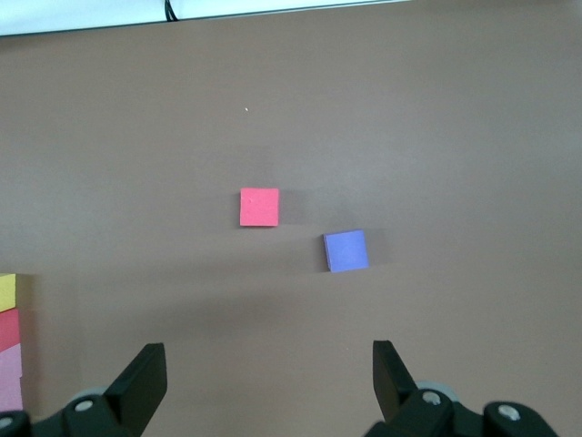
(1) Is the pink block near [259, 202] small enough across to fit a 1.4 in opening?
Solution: no
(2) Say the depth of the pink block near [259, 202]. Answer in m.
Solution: 0.554 m
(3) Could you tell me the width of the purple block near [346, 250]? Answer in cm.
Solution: 6.1 cm
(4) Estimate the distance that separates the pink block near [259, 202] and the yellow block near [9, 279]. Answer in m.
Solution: 0.458 m
